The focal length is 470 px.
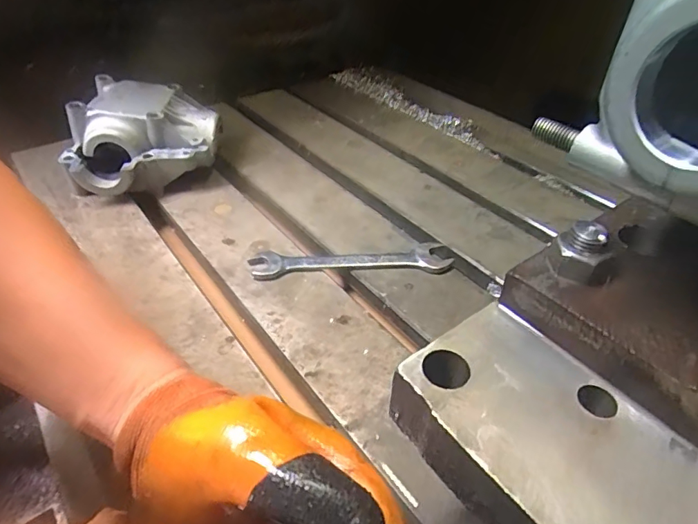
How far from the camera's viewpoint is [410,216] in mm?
487

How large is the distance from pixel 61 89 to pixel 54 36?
16.6 cm

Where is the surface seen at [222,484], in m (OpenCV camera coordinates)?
(-0.048, 0.084, 0.176)

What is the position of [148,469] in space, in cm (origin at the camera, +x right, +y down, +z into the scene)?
(-8.7, 9.0, 20.2)

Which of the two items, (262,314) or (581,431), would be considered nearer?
(581,431)

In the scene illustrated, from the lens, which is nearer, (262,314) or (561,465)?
(561,465)

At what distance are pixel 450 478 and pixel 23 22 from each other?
1.64 meters

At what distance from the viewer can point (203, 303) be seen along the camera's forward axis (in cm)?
38.9

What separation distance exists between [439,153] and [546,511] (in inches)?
20.10

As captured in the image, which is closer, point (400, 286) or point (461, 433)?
point (461, 433)

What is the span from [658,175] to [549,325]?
0.256ft

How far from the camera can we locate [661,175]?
0.15 meters

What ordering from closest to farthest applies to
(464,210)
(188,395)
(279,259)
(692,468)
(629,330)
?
(692,468) → (629,330) → (188,395) → (279,259) → (464,210)

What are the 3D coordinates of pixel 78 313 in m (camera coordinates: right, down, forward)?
(-0.140, 0.027, 0.241)

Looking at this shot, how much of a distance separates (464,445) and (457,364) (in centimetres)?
3.7

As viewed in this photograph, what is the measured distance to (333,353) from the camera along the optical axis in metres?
0.35

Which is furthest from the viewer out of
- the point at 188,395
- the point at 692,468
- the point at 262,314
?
the point at 262,314

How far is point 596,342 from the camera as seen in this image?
187mm

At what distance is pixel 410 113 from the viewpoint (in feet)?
2.26

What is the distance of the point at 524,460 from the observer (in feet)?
0.54

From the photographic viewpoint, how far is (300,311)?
38.5 centimetres

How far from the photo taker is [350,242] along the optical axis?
17.90 inches
